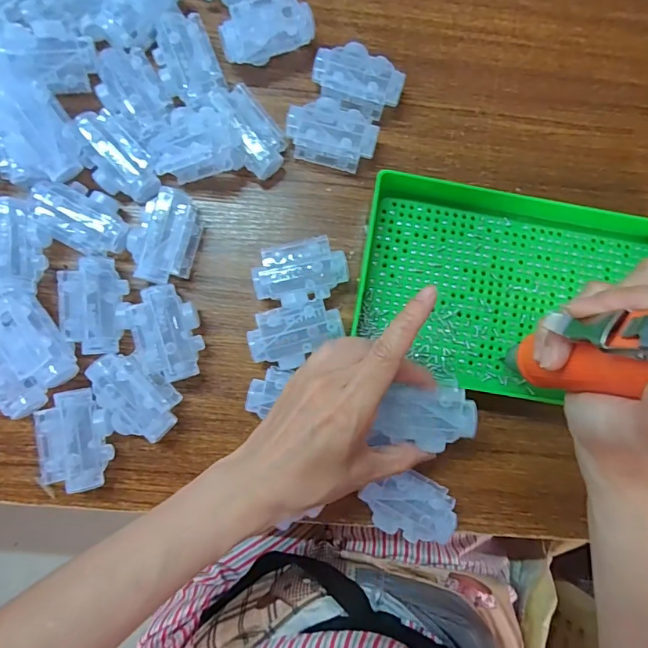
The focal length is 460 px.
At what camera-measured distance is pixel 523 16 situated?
38.5 centimetres

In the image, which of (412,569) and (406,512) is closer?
(406,512)

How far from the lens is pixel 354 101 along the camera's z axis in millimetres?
366

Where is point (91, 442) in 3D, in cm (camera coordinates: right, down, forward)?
(-16.5, 8.4, 32.3)

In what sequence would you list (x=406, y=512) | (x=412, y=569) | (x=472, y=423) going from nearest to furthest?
1. (x=472, y=423)
2. (x=406, y=512)
3. (x=412, y=569)

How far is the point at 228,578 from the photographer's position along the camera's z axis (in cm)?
42.1

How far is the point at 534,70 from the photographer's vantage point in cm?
38.2

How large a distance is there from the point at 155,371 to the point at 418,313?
19.1 centimetres

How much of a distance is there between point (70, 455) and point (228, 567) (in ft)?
0.642

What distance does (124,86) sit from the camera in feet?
1.098

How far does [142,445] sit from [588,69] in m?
0.476

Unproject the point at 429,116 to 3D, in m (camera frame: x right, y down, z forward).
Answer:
(0.086, -0.170, 0.375)

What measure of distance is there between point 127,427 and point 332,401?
165 mm

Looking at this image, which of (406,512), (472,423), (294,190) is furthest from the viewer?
(294,190)

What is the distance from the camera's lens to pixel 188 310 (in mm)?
334

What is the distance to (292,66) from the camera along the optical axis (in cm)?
37.2

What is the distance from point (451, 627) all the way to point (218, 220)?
38.3 cm

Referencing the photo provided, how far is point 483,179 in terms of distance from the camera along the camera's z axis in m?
0.374

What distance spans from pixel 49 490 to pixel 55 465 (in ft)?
0.112

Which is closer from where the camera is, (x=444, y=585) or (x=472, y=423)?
(x=472, y=423)

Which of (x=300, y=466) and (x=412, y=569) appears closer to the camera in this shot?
(x=300, y=466)

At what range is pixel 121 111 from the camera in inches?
13.19

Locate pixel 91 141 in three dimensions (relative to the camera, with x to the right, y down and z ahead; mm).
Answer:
(-167, -131, 329)
